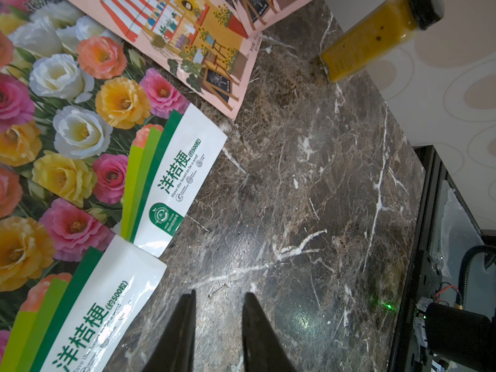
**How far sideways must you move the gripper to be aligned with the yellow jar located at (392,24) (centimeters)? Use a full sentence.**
I need to move sideways to line up with the yellow jar located at (392,24), and the move is 17.6cm right.

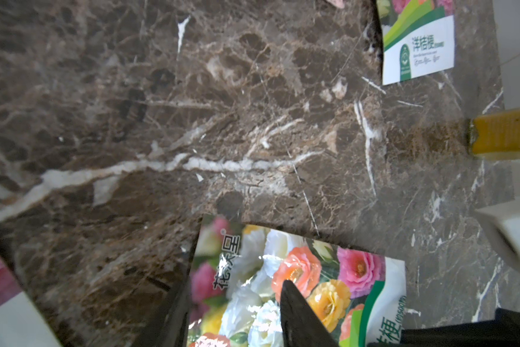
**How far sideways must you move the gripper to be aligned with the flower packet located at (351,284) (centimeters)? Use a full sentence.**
I need to move sideways to line up with the flower packet located at (351,284), and the move is 7.6cm right.

